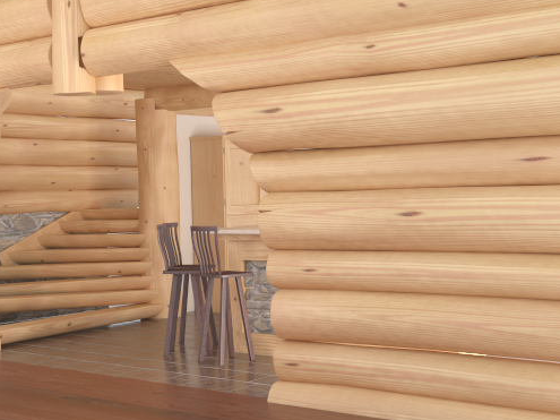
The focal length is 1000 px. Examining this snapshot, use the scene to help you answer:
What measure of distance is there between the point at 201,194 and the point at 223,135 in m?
1.14

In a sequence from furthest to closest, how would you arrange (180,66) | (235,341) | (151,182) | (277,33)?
(151,182) > (235,341) > (180,66) > (277,33)

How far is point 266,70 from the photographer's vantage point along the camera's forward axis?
7.91 metres

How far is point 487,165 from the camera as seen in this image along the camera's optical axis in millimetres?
6895

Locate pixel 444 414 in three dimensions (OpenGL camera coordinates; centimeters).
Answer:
(111, -139, -697)

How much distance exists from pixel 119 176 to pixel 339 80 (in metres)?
7.38

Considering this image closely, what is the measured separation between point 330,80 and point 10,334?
5.17 meters

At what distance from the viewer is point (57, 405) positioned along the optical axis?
775 cm

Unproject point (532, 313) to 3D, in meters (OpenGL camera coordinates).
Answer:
(1.63, -0.67, -6.67)

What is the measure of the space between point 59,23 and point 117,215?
15.9 ft

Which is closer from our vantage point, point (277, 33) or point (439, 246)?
point (439, 246)

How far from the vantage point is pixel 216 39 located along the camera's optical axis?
8.17m

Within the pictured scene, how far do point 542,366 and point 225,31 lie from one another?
3.54 m

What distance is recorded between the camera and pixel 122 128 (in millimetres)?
14452

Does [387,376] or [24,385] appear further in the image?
[24,385]

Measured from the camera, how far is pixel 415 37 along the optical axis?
713 centimetres

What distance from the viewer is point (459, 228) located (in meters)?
6.91

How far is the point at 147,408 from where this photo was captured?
7.64 metres

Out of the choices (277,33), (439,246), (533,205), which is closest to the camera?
(533,205)

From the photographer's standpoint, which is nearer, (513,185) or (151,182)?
(513,185)

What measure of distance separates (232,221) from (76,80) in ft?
15.9

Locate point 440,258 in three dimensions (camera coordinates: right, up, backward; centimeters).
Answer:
(111, -34, -707)

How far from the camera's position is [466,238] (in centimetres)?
691
